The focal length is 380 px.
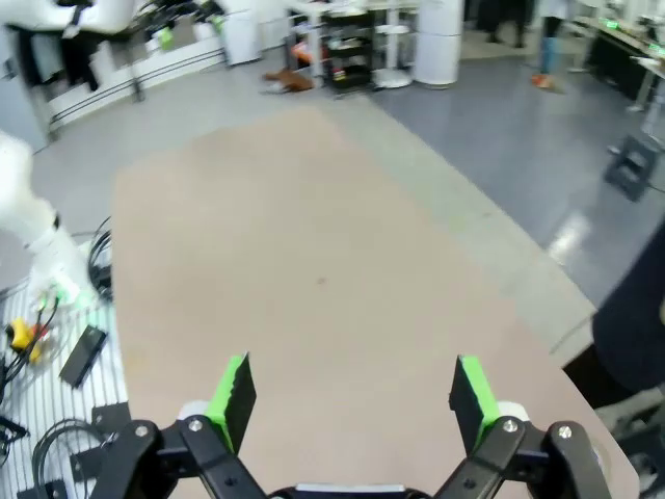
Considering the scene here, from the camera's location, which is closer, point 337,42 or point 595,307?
point 595,307

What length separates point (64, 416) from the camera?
0.584 m

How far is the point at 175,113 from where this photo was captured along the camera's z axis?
2880 millimetres

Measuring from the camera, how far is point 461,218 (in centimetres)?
189.7

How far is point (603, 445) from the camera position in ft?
1.246

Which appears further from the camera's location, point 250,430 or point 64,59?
point 64,59

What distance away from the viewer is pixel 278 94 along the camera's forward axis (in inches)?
115.50

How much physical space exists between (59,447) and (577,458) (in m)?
0.839

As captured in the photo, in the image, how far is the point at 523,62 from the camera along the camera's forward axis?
11.272ft

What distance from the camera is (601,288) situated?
5.122 ft

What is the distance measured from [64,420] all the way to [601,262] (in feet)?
7.594

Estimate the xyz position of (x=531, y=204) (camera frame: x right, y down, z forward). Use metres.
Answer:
(1.171, -0.324, 1.957)

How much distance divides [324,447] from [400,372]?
14.6cm

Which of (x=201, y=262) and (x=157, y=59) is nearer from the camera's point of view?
(x=201, y=262)

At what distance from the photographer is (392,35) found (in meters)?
2.610

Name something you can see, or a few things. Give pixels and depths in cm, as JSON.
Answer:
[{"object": "bare tabletop", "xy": [311, 269], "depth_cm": 61.7}]

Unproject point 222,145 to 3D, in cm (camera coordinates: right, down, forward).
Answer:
(-27.9, -29.1, 88.9)

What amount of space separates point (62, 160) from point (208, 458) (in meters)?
3.626
